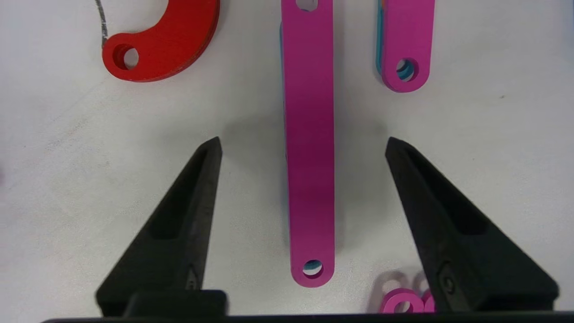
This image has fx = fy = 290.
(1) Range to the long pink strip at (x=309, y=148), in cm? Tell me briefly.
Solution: From the viewpoint of this photo, the long pink strip at (x=309, y=148) is 12 cm away.
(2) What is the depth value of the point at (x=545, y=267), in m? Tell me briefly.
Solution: The z-distance from the camera to the point at (x=545, y=267) is 0.15 m.
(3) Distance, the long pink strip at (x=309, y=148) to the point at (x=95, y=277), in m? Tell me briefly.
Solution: From the long pink strip at (x=309, y=148) to the point at (x=95, y=277) it is 0.12 m.
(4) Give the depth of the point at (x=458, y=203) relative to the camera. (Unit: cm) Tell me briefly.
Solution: Measured from the camera, the point at (x=458, y=203) is 9 cm away.
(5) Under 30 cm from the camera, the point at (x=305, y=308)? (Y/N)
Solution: Y
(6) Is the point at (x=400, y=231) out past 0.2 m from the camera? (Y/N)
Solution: N
